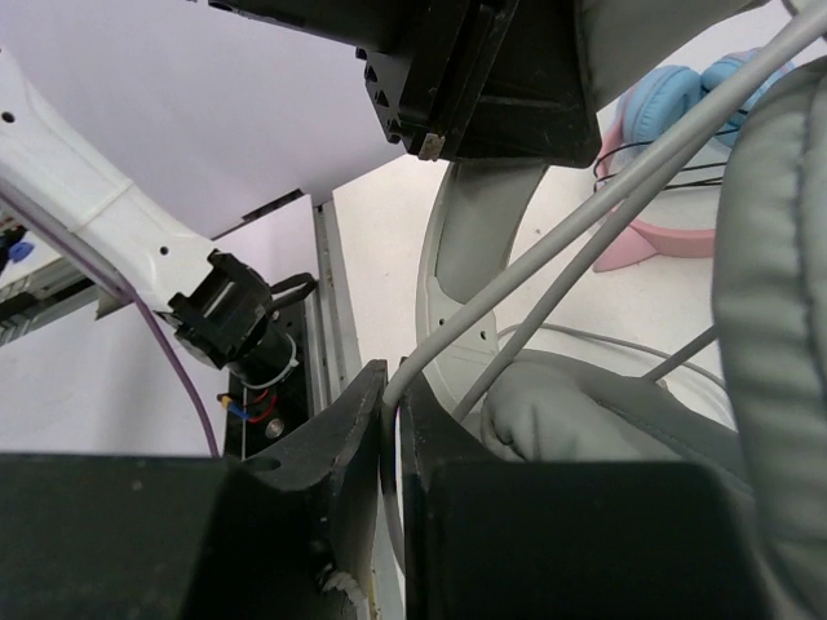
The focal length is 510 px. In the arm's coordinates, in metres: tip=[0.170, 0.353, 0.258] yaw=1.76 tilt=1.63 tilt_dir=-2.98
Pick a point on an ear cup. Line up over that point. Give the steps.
Ear cup: at (664, 96)
Spot straight below the gripper: (547, 590)
Error right in the image ≈ 0.185 m
Error up in the image ≈ 0.358 m
Image right, in the arm's axes = (cos(yaw), sin(yaw)) = (cos(1.76), sin(1.76)) = (-0.188, 0.982)
Image up, in the arm's axes = (-sin(yaw), cos(yaw)) = (-0.982, -0.188)
Move = error right × image right + error up × image up = 0.185 × (-0.188, 0.982) + 0.358 × (-0.982, -0.188) = (-0.386, 0.114) m
Goal = tip + move = (0.170, 0.353) + (-0.386, 0.114) = (-0.216, 0.467) m
Distance to move = √((-0.386)² + 0.114²) = 0.402 m
Lined up already (within 0.02 m)? 0.402 ≥ 0.02, so no
